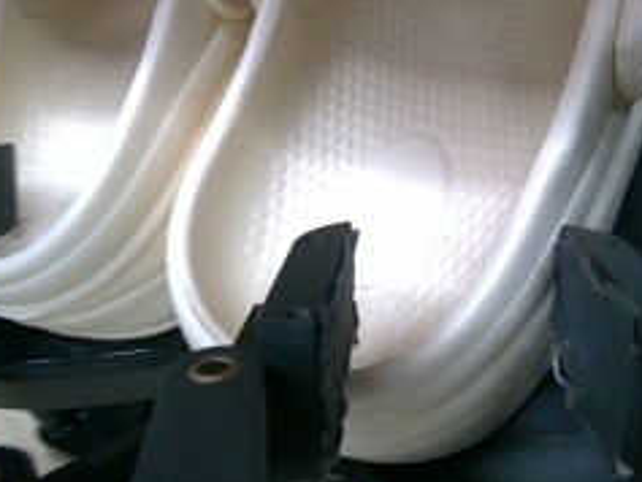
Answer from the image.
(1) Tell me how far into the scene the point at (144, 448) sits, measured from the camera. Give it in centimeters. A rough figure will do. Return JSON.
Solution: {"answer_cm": 6}
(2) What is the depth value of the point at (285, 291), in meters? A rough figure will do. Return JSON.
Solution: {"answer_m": 0.08}
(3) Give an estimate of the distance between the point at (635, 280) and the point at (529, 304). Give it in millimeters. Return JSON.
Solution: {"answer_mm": 17}
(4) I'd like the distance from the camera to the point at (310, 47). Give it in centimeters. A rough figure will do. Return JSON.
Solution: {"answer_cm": 15}
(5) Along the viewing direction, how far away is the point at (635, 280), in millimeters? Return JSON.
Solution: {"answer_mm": 72}
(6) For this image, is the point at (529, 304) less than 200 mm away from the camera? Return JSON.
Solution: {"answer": true}
